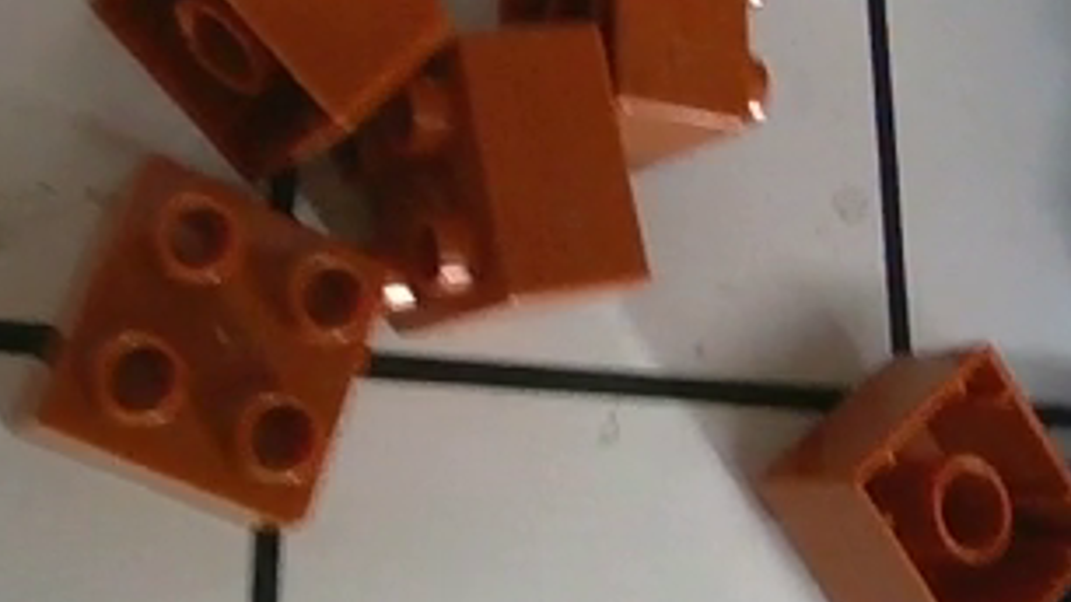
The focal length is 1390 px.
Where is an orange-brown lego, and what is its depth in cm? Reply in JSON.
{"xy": [936, 509], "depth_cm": 17.8}
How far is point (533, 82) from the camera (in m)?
0.16
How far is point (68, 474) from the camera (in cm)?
15.9
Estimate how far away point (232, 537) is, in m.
0.17
